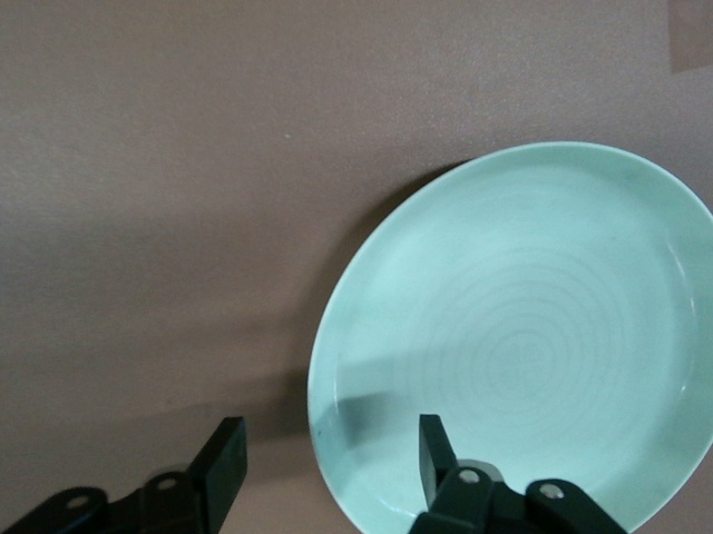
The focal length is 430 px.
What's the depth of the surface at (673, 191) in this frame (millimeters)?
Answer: About 167 mm from the camera.
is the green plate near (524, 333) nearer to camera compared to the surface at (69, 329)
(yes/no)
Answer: no
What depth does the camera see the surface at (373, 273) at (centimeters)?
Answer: 16.3 cm or so.
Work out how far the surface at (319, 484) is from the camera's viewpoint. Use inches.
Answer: The surface at (319, 484) sits about 7.1 in away.
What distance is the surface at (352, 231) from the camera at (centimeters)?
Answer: The surface at (352, 231) sits about 16.1 cm away.
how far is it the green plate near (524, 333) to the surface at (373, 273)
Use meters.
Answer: Straight line: 0.071 m.
